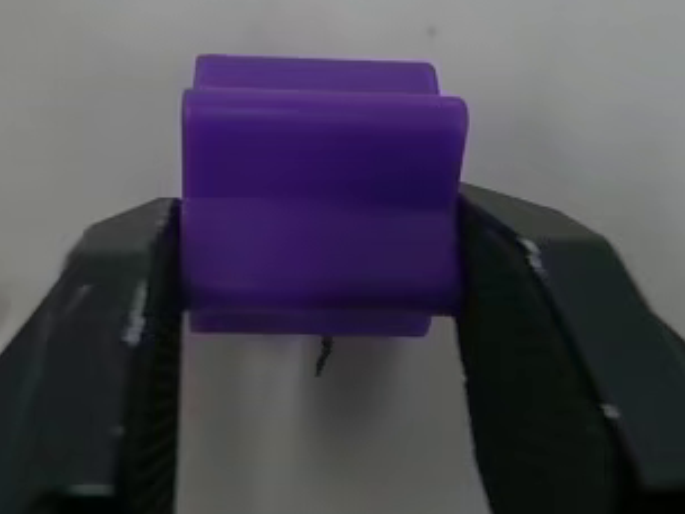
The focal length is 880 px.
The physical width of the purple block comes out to 2.8 cm.
